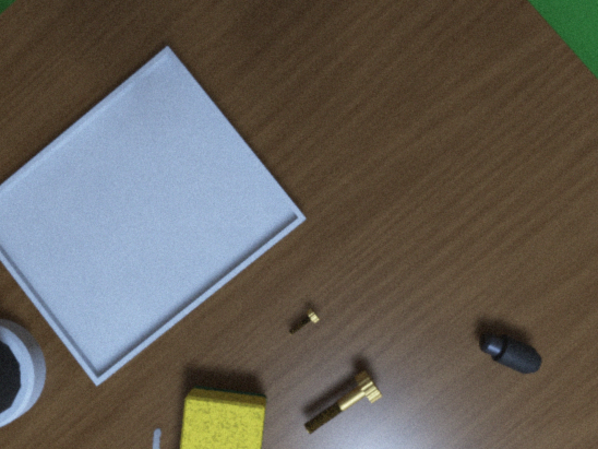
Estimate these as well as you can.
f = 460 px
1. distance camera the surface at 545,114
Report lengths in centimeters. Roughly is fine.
38
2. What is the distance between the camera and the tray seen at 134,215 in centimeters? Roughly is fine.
38
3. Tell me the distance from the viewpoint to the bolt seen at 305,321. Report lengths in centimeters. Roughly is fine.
38
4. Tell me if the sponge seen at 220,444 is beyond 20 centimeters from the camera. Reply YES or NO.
YES.
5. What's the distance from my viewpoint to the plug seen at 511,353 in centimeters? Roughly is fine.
36
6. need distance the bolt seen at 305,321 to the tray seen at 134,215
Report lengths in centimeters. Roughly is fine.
17
